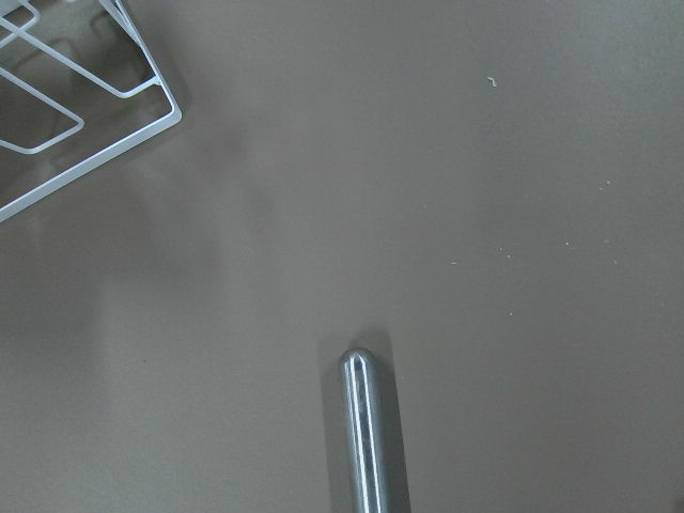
The estimated depth of point [524, 246] from the camera is 32 cm.
The segment joining point [362, 342] and the steel muddler at [364, 433] has a length of 6 cm.
The camera is separated from the steel muddler at [364, 433] by 31 cm.
Measured point to point, point [167, 271] and point [317, 480] are 17 cm apart.
Point [581, 95] lies at a distance from point [104, 281] of about 34 cm.
From the viewpoint of this photo, point [104, 281] is 33 cm away.
The scene depth at point [167, 271] is 33 cm.
Along the camera's viewing axis, point [620, 439] is 32 cm out.
